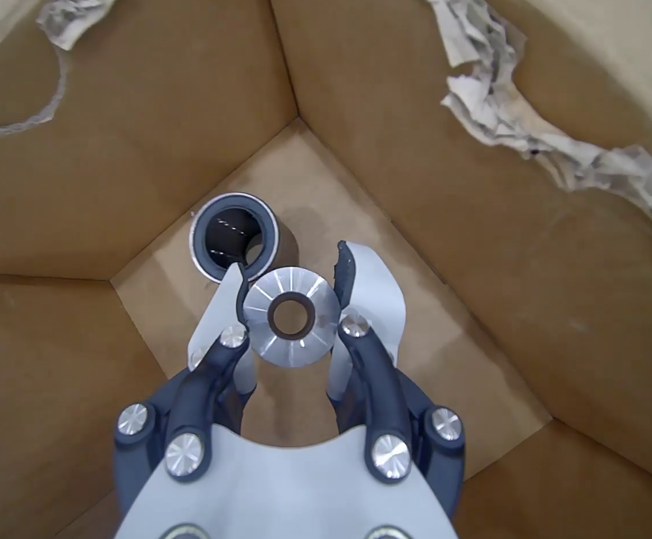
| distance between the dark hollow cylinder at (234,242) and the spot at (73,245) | 0.109 metres |
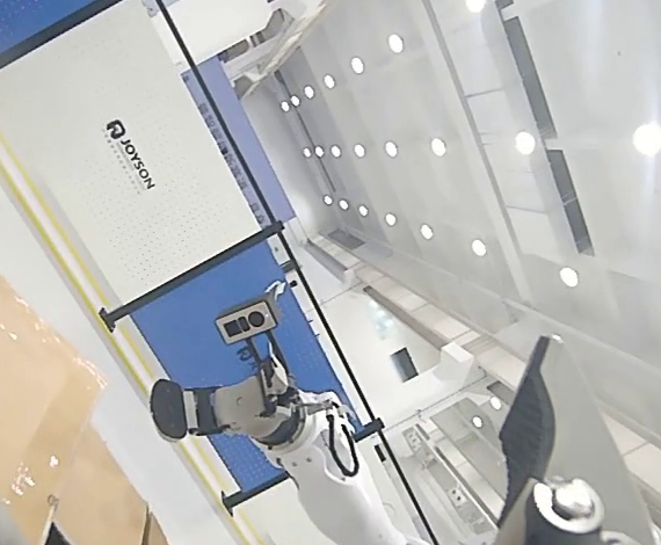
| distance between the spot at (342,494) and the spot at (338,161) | 7.527 metres |
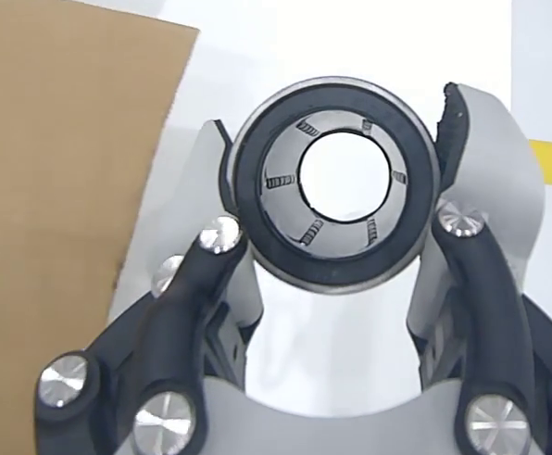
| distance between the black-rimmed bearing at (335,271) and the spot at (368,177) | 0.238 metres |
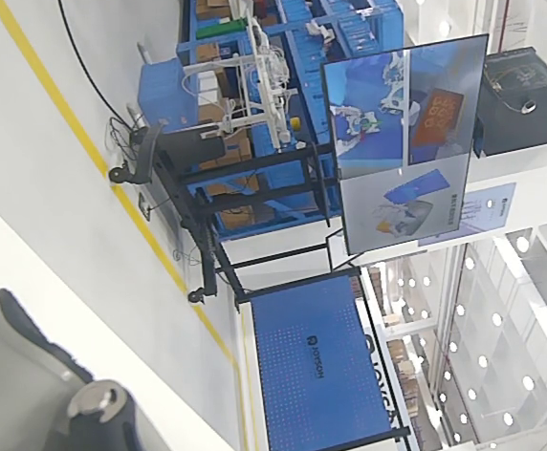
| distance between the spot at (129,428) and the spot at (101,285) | 1.923 metres |
